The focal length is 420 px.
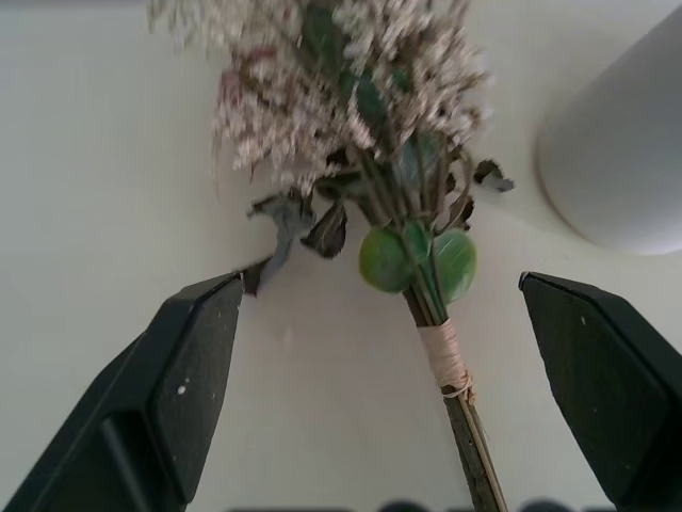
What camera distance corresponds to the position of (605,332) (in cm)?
7.0

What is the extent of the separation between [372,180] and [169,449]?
4.52 inches

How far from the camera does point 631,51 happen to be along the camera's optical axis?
6.10 inches

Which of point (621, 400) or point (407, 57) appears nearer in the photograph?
point (621, 400)

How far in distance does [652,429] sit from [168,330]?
0.249 ft

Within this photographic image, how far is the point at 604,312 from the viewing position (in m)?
0.07

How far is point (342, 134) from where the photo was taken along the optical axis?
0.15m

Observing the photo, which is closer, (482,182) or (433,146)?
(433,146)

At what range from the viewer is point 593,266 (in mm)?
202

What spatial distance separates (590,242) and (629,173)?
0.171ft

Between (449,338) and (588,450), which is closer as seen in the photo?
(588,450)

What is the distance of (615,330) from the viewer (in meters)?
0.07

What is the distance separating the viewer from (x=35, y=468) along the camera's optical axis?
0.171 ft

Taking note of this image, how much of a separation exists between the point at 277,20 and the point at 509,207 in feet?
0.45

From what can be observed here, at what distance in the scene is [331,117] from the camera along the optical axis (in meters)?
0.15

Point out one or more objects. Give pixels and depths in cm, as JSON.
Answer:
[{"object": "tied stems", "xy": [445, 357], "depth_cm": 15.4}]

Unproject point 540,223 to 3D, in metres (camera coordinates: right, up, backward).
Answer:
(0.098, 0.018, -0.206)

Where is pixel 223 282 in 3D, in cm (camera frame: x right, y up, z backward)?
(-2.6, -0.5, -9.2)
